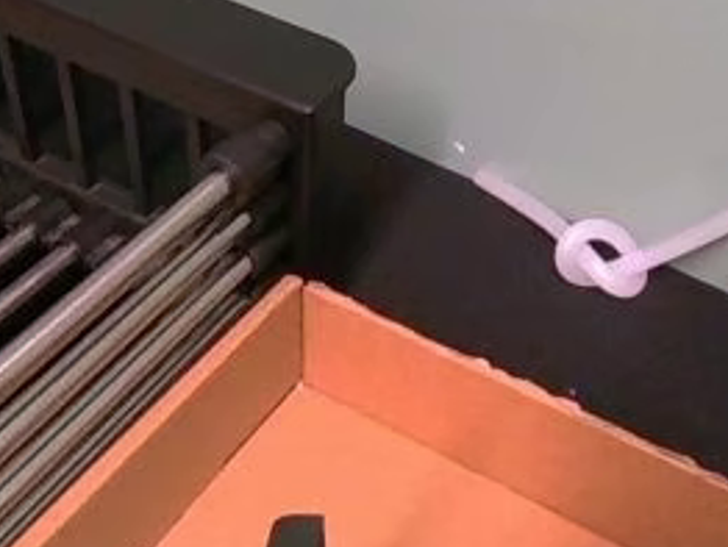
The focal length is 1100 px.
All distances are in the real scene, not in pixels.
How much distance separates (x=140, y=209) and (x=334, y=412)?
88mm

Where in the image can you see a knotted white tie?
(601, 251)

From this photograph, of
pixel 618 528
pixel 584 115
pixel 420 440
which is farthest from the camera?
pixel 584 115

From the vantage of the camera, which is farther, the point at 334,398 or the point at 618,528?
the point at 334,398

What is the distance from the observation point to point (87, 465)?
0.266m

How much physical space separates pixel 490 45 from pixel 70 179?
0.459ft

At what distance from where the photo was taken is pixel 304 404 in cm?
31.8

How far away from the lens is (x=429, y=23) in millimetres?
366

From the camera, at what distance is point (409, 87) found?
0.389 meters

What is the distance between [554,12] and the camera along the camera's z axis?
0.333 m

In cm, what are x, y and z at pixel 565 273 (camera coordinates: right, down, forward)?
(6.6, 0.0, 35.4)

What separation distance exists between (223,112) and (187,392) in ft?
0.238

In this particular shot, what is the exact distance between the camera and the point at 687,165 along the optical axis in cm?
33.4

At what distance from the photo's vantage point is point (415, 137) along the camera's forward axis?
402 millimetres

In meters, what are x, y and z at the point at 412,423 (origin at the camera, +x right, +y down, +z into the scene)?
(0.014, 0.041, 0.306)

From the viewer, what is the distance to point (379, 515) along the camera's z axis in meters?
0.292

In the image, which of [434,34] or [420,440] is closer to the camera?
[420,440]

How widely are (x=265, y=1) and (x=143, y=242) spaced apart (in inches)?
7.26
